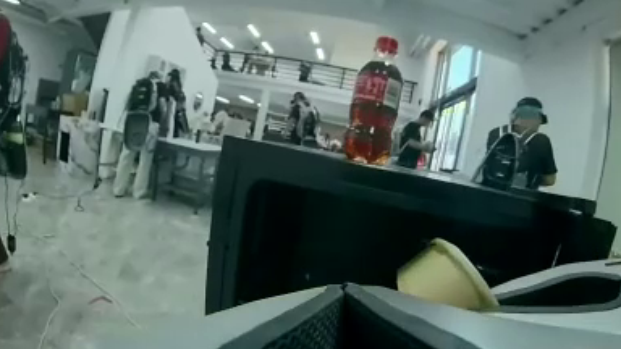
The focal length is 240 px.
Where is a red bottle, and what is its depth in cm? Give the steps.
Pixel: (372, 100)
Edge pixels: (353, 96), (398, 103)
Span in the image = sqrt((398 - 353)**2 + (103 - 96)**2) = 46 px
Real span ~ 5.3 cm
Depth = focal length * real span / span in the image = 240 * 5.3 / 46 = 27.7 cm
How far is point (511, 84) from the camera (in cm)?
256.8
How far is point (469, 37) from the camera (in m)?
2.415
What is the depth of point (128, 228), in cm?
182.3
